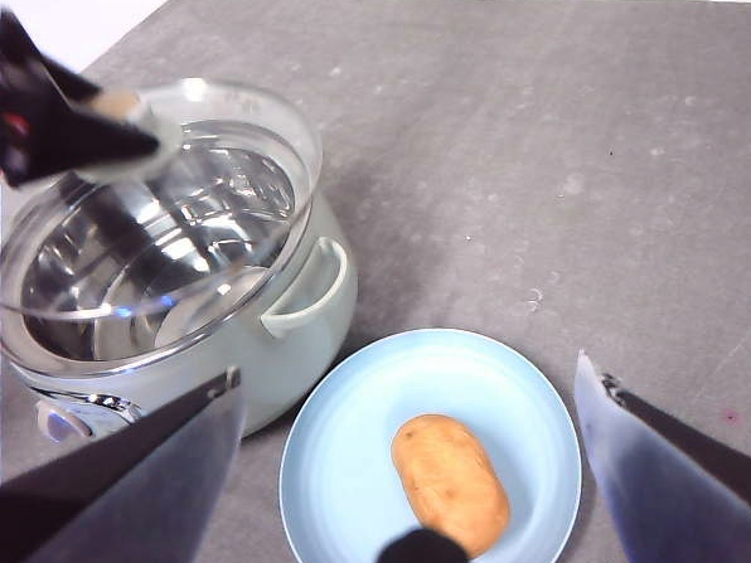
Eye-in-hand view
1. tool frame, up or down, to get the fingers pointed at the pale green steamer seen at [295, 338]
down
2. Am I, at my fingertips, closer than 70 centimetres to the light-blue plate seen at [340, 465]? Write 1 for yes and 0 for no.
1
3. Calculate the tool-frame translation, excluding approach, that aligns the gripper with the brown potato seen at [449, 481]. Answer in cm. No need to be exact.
2 to the right, 16 down
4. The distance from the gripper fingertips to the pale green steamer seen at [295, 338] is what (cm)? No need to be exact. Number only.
25
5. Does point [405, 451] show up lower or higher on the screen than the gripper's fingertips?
lower
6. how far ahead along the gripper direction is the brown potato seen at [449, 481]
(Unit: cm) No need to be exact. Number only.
15
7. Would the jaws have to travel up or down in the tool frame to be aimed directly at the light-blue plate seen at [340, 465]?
down
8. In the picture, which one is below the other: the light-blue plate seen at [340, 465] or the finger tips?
the light-blue plate seen at [340, 465]
